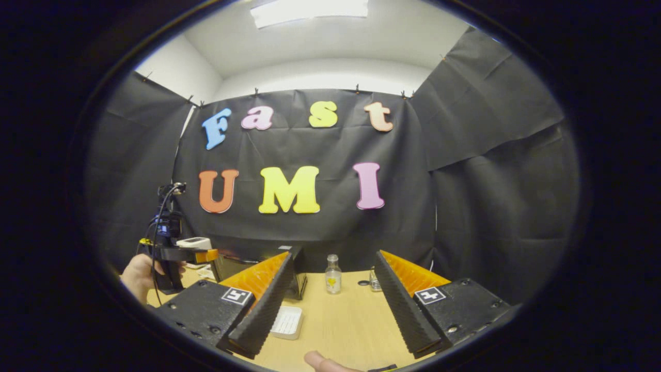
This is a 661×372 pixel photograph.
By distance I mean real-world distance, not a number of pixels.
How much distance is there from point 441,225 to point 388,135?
725 mm

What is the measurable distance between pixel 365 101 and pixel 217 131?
1.11 metres

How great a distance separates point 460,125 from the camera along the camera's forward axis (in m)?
0.62

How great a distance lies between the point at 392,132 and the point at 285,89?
0.90m

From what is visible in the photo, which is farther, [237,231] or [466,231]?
[237,231]

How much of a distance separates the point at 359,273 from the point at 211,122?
1.49 m

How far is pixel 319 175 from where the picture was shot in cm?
94.6

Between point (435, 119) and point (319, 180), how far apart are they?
2.854 feet

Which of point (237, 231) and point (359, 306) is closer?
point (359, 306)

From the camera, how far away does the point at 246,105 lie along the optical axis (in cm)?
96.8

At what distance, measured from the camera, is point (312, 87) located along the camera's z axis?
3.546 ft

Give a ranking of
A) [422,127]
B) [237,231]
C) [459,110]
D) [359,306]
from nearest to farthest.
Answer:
1. [359,306]
2. [459,110]
3. [237,231]
4. [422,127]

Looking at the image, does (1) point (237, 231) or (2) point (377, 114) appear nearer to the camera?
(1) point (237, 231)

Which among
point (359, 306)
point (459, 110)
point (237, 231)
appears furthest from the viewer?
point (237, 231)

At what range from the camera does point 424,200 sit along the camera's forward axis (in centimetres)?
90.5

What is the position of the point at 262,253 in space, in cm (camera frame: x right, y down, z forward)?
(-39.2, 41.1, 82.3)

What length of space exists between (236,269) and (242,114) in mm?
1101

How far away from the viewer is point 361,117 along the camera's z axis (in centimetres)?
101.6

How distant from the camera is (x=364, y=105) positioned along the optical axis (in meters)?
1.04

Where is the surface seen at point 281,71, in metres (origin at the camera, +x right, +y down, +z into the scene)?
(-0.605, -1.613, 1.433)

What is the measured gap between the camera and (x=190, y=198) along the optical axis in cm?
81.4

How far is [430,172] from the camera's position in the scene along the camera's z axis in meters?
0.92

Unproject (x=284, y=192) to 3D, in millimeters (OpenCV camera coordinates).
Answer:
(-265, 19, 916)
